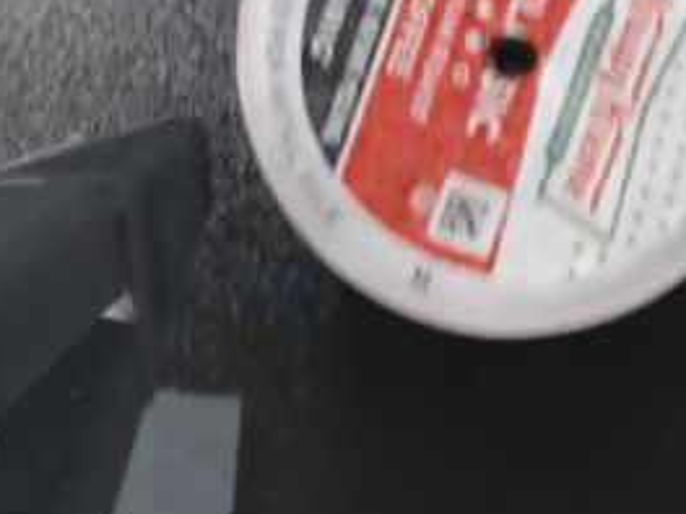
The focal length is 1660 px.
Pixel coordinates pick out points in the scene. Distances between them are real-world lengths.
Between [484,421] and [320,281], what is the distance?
2.5 centimetres

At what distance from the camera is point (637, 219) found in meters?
0.149

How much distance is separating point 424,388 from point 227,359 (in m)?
0.024

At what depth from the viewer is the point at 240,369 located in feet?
0.651

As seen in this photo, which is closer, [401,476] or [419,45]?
[419,45]

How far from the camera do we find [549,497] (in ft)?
0.642

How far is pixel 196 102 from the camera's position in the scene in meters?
0.192

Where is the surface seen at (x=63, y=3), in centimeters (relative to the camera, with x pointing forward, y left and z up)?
(19.1, 3.2, 2.9)

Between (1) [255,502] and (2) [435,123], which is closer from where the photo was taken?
(2) [435,123]

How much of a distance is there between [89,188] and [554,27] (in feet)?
0.192

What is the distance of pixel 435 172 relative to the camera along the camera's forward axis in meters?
0.152

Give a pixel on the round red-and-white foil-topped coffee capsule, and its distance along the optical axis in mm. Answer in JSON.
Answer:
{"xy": [515, 53], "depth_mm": 150}

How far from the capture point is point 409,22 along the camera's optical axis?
15.0 centimetres

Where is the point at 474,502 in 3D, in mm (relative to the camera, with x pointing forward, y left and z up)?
(197, -16, -29)

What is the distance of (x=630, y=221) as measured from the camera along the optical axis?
14.9 centimetres

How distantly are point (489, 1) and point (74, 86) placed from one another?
0.062 m

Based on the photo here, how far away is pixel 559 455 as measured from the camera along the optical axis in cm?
19.5
